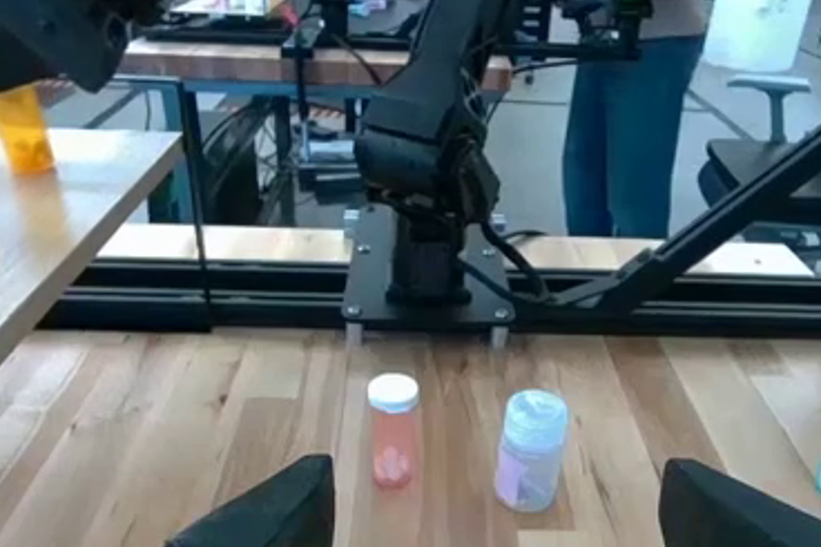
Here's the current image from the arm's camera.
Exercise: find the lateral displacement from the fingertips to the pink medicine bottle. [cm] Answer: Looks like 4.1cm left.
